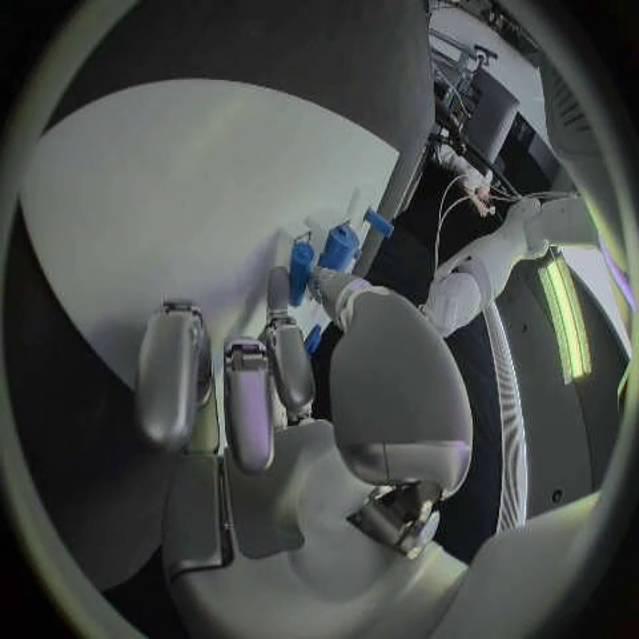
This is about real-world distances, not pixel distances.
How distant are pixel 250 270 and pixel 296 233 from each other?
35 millimetres

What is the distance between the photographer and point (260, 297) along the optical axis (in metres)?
0.131

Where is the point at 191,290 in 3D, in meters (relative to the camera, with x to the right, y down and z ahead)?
(-0.059, -0.011, 0.073)

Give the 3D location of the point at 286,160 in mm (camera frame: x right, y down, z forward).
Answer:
(-15, -68, 81)

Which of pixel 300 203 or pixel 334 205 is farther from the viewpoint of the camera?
pixel 334 205

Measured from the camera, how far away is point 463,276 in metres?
0.259

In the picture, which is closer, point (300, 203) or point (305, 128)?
point (305, 128)

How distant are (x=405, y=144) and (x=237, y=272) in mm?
351

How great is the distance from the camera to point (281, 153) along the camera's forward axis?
0.076 meters

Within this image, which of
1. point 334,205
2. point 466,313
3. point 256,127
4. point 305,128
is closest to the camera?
point 256,127

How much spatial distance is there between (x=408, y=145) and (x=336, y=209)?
27.4 cm

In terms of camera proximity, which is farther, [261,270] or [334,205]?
[334,205]

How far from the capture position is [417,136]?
287mm

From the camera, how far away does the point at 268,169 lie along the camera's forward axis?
0.247ft

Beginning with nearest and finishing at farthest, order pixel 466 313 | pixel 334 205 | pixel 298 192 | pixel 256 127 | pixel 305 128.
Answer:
pixel 256 127, pixel 305 128, pixel 298 192, pixel 334 205, pixel 466 313

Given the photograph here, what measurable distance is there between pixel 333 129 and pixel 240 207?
7.8 cm

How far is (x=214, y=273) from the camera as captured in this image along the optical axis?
82mm

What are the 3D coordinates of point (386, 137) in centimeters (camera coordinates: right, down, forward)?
(8.9, -17.9, 16.6)

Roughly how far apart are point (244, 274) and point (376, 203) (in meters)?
0.255

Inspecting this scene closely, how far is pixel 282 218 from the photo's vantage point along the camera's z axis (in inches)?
4.16

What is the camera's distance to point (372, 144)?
0.143m

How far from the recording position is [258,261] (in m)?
0.109
